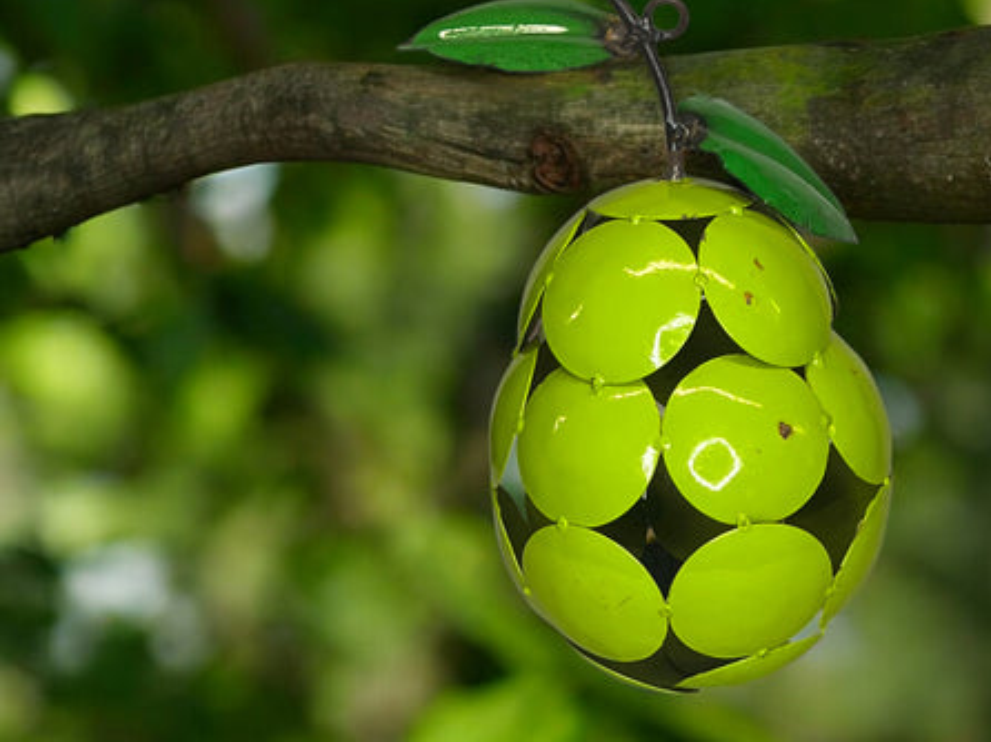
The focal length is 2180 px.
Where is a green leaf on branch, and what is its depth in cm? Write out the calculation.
Pixel: (521, 36)
Endpoints: (401, 45), (605, 34)
Size in pixels = √((605 - 401)² + (45 - 34)²) = 204 px
Physical size ≈ 6.6 cm
Depth = focal length × physical size / size in pixels = 2180 × 6.6 / 204 = 70.5 cm
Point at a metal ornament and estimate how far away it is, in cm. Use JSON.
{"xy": [681, 389], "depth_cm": 66.5}
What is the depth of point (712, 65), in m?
0.738
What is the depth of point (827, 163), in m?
0.712
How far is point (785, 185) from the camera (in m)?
0.659
